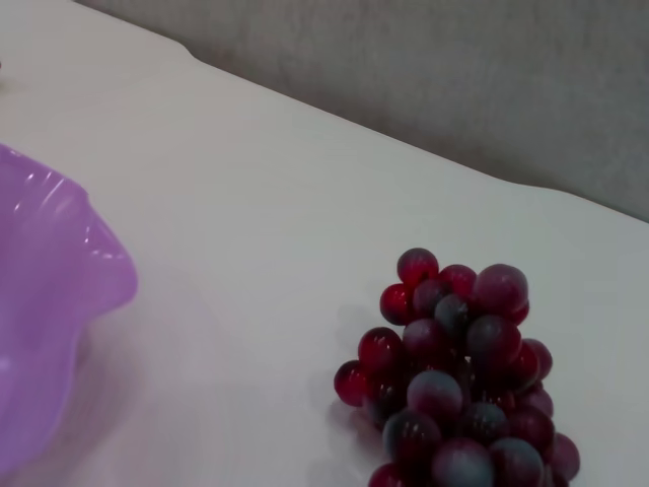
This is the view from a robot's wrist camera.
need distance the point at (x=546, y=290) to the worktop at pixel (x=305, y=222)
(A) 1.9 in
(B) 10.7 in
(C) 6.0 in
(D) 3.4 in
(C) 6.0 in

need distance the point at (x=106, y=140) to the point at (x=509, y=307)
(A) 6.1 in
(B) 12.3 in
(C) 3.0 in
(B) 12.3 in

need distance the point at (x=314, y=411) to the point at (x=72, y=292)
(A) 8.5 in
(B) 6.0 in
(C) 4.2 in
(C) 4.2 in

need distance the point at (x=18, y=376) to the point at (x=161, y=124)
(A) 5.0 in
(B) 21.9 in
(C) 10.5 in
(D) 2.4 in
(C) 10.5 in

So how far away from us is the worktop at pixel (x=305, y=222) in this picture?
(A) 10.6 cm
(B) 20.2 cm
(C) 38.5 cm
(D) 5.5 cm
(C) 38.5 cm

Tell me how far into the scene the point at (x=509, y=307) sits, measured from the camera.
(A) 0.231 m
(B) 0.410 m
(A) 0.231 m

